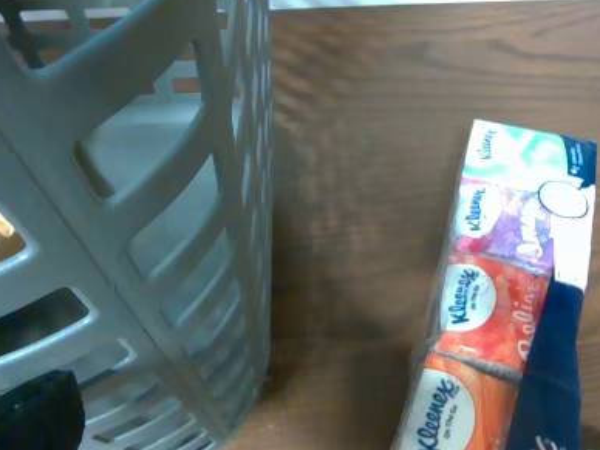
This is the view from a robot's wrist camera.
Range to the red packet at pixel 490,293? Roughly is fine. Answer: approximately 224 millimetres
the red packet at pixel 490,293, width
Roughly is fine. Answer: approximately 42 millimetres
